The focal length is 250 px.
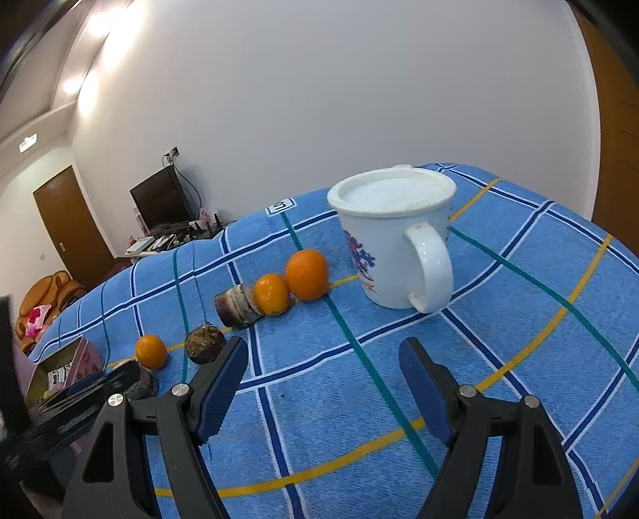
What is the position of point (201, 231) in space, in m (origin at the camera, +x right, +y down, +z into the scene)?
(-0.793, -0.286, 1.452)

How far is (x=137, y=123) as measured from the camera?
129.9 centimetres

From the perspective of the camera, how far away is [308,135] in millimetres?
1040

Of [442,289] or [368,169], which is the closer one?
[442,289]

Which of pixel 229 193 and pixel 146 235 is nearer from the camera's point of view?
pixel 229 193

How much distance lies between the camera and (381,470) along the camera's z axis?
0.10m

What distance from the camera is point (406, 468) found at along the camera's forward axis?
0.10 meters

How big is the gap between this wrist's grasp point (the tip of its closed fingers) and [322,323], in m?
0.08

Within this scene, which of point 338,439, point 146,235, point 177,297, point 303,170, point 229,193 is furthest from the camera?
point 146,235

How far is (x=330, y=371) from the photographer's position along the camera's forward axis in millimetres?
168

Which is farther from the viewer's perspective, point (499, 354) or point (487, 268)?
point (487, 268)

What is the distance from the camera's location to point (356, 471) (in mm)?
104

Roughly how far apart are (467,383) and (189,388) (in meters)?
0.16

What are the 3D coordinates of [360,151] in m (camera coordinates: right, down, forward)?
(0.173, -0.562, 1.003)

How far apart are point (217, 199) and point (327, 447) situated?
5.483ft

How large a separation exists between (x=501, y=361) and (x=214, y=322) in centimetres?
26.6

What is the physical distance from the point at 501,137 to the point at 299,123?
0.92 metres

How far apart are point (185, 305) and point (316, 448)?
0.22 metres

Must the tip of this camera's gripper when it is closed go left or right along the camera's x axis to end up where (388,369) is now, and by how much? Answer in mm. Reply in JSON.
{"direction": "right", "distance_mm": 44}

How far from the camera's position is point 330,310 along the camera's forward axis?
0.22 m

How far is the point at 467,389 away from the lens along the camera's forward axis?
0.07 meters

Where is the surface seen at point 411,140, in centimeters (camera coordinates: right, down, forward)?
(37.9, -57.3, 87.7)

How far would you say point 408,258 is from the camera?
0.16m

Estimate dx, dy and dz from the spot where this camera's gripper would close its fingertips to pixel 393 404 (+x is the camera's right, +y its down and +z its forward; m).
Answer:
(0.042, 0.043, 0.003)

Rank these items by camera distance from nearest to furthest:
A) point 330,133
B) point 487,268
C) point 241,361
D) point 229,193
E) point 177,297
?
point 241,361
point 487,268
point 177,297
point 330,133
point 229,193

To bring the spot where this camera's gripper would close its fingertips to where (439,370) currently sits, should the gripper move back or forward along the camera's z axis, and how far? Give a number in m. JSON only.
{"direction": "back", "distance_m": 0.050}

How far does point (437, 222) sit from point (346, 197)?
73mm
